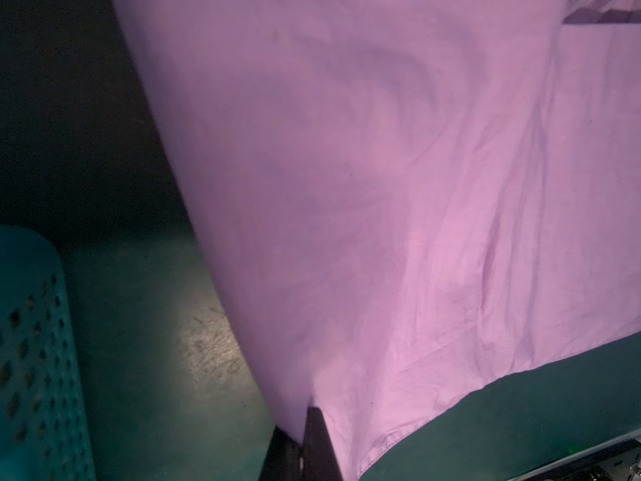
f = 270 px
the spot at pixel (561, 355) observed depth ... 0.265 meters.
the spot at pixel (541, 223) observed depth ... 0.200 meters.
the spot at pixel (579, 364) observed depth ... 0.280 meters.
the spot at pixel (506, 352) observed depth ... 0.233 meters.
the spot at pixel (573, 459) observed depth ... 0.335 meters.
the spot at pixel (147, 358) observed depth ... 0.157 meters.
